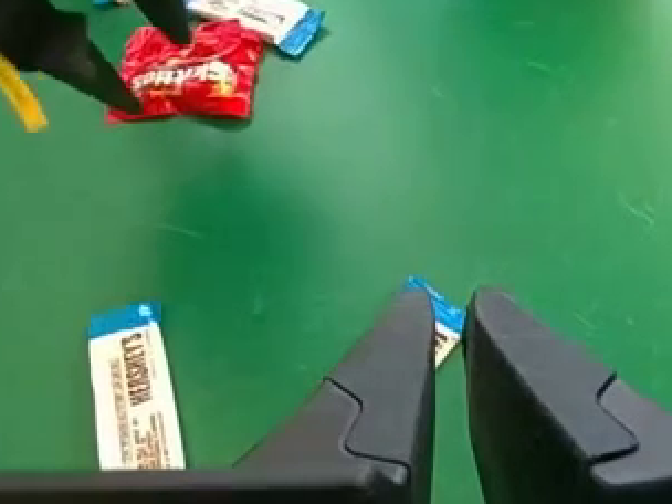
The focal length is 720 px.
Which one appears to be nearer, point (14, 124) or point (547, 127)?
point (547, 127)

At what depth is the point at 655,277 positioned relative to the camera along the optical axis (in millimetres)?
287

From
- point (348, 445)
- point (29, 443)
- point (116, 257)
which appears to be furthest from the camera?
point (116, 257)

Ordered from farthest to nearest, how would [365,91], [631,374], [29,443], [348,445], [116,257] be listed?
[365,91], [116,257], [29,443], [631,374], [348,445]

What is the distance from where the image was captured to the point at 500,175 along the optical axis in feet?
1.07

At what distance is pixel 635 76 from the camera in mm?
346

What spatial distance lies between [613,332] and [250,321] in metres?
0.15

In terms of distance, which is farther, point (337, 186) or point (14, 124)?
point (14, 124)

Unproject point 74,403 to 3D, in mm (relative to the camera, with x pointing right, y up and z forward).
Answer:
(-104, -60, 302)

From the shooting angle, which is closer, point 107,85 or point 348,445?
point 348,445

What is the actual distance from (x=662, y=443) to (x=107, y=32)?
0.43 m

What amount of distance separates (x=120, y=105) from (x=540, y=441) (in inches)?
11.52

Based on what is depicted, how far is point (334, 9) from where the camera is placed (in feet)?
1.34

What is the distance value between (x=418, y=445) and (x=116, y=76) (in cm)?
27.9

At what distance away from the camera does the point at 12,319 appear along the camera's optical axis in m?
0.33

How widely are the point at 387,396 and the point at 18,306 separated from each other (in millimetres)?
298

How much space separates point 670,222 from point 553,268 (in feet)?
0.18

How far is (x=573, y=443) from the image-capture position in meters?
0.06

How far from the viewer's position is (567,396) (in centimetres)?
7.1

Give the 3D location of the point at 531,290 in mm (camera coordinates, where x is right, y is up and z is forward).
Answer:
(81, -16, 293)

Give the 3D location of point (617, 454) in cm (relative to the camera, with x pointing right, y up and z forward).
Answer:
(2.4, -1.7, 6.0)

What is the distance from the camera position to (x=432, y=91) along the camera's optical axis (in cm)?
36.2

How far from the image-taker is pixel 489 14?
38.6 cm
